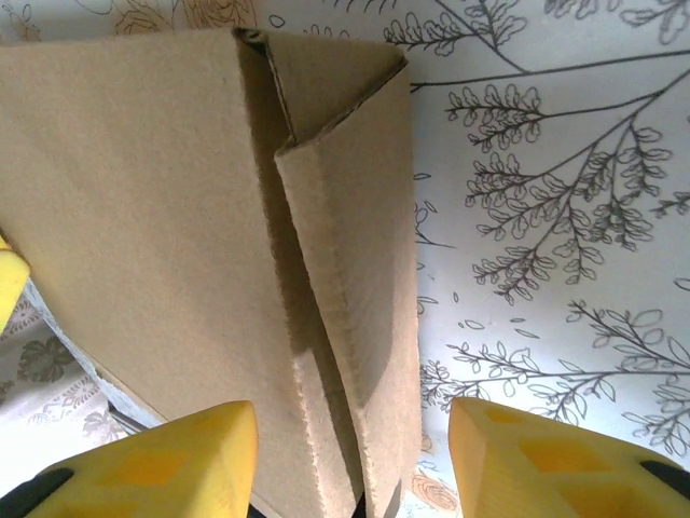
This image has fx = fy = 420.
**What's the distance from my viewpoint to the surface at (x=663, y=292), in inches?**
approx. 3.3in

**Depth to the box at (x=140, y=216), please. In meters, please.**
approx. 0.097m

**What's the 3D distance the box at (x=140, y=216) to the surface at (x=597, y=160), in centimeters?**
approx. 9.7cm

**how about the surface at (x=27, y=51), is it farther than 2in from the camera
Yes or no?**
yes

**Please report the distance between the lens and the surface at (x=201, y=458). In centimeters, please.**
approx. 6.7cm

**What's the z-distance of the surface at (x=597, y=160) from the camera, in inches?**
approx. 3.1in

